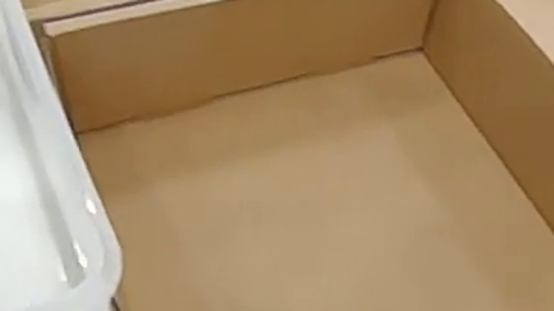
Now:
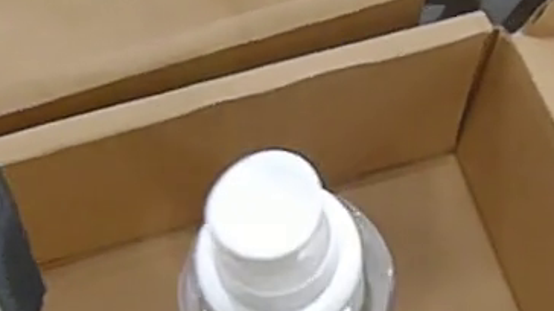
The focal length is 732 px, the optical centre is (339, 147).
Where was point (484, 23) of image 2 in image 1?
out of view
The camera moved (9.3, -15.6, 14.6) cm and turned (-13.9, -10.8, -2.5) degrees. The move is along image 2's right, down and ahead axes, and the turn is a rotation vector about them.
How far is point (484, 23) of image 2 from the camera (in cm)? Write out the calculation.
Match in image 1: out of view, so can't triangulate
Depth by eye ≈ 18.8 cm
